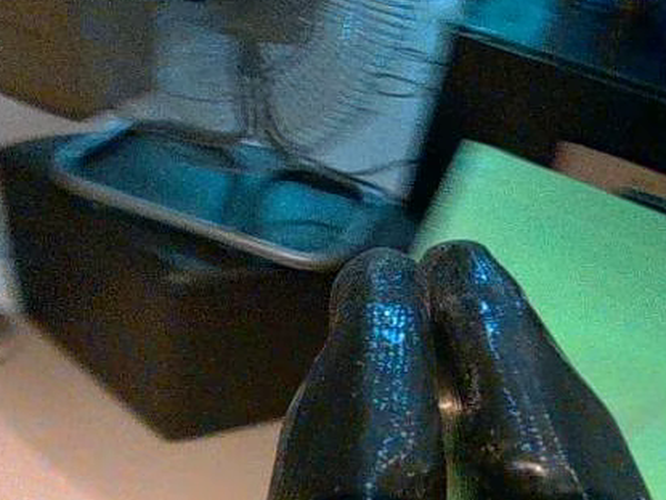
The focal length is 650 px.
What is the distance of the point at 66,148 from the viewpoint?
871 millimetres

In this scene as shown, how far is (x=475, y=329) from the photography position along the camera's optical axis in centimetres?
7.1

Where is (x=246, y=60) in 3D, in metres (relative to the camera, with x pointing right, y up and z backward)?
(-0.097, 0.215, -0.740)

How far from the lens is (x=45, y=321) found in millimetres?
965

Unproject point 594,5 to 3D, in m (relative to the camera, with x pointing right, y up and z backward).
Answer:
(0.422, 0.394, -1.012)

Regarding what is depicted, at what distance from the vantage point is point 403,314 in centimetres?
7.4

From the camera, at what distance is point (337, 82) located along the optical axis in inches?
27.79

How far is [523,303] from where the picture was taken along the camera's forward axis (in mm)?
78

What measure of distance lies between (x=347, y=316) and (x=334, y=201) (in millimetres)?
769

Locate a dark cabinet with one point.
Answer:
(618, 101)

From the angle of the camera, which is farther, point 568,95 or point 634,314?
point 568,95

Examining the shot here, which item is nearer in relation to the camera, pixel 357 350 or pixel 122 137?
pixel 357 350

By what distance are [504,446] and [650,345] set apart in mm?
382

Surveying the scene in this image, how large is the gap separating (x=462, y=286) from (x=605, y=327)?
0.357m

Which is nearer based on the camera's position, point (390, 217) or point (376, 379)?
point (376, 379)

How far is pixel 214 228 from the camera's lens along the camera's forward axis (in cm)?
74.8

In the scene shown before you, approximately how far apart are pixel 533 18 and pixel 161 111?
530 millimetres

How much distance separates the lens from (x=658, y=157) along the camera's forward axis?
0.813 m
